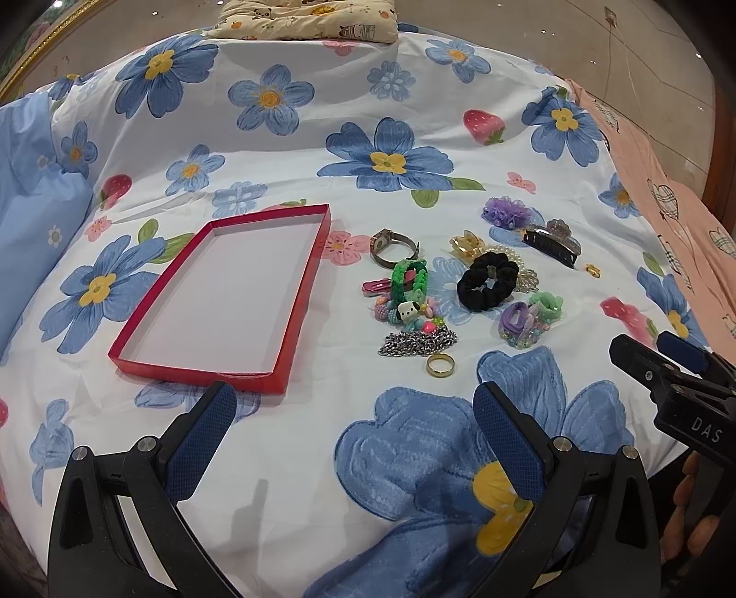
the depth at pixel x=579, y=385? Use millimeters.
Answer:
184mm
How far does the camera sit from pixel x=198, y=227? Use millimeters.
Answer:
439mm
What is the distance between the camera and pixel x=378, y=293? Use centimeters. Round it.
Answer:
29cm
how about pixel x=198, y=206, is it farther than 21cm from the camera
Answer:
yes
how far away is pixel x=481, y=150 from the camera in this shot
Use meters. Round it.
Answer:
0.57m
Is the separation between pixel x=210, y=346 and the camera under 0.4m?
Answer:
yes
